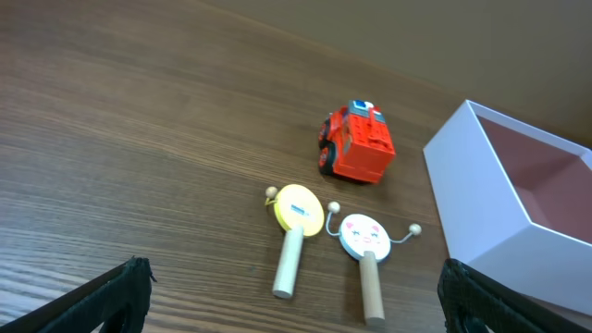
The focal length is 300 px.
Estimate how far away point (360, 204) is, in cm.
32.3
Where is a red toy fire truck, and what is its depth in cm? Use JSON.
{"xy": [356, 147], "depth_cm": 28.4}
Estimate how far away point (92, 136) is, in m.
0.272
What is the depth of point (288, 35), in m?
0.553
